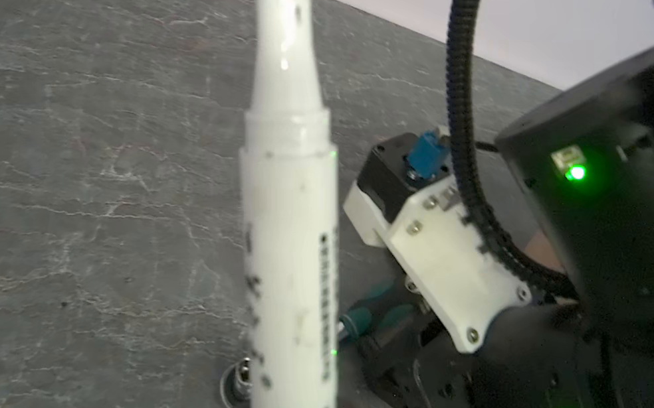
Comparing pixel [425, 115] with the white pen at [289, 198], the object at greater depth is pixel [425, 115].
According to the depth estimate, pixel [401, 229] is 8.3 inches from the camera.
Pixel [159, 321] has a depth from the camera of 10.5 inches.
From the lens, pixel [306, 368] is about 2.6 inches away.
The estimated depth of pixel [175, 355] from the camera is 10.2 inches.
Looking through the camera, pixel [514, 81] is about 21.9 inches away.
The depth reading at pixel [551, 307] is 7.6 inches.
